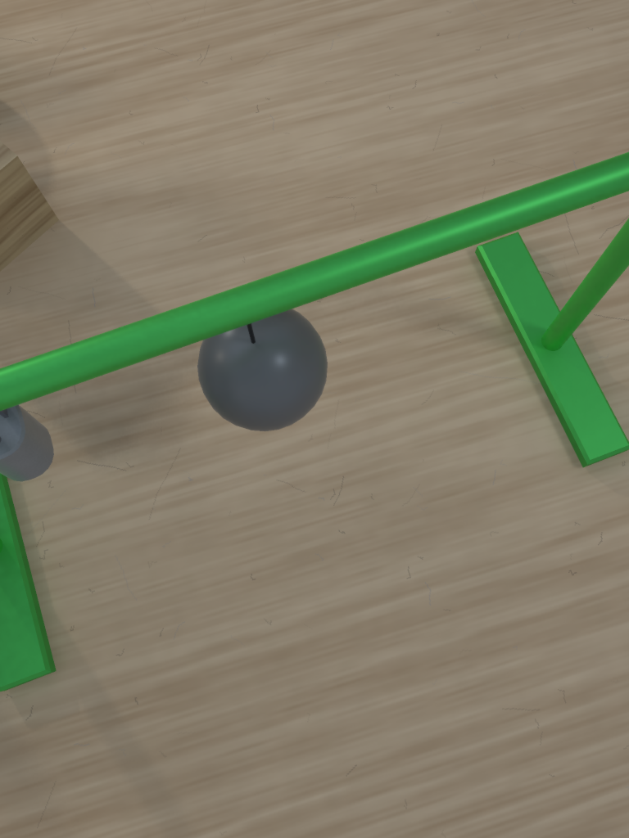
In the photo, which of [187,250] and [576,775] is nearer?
[576,775]

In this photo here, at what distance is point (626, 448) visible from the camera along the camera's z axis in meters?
0.430

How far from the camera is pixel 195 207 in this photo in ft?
1.624

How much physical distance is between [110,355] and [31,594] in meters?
0.230

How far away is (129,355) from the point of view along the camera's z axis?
243 mm

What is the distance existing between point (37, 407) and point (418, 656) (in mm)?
282

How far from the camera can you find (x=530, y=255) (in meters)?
0.468

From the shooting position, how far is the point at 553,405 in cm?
44.5

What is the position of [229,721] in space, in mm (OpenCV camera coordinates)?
(-48, 170, 399)

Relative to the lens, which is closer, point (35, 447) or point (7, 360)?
point (35, 447)

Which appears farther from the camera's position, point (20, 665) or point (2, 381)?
point (20, 665)

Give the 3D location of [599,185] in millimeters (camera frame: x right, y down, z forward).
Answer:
(104, -85, 258)

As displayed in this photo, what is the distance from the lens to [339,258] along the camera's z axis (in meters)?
0.249

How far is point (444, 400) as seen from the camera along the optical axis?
452 millimetres

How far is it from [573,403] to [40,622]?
0.344 m

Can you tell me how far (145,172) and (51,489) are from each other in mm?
233

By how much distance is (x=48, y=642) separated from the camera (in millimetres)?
410

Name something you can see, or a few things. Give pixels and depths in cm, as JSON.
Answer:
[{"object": "ball", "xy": [264, 371], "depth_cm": 28.3}]
